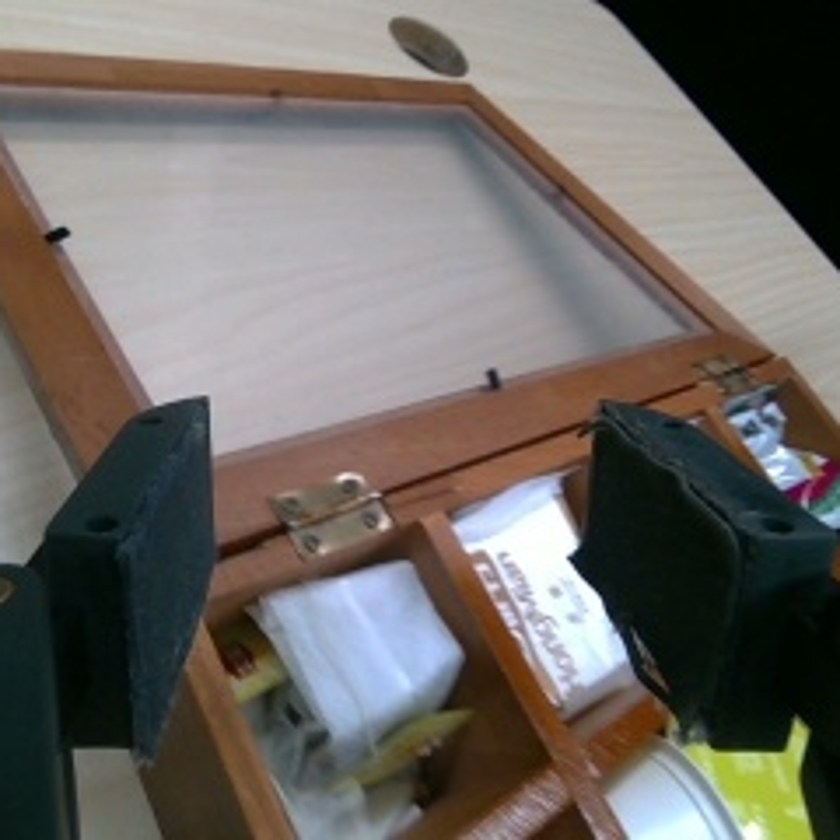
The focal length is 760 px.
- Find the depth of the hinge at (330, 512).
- That's 16.1 cm.
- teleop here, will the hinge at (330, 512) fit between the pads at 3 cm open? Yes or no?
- yes
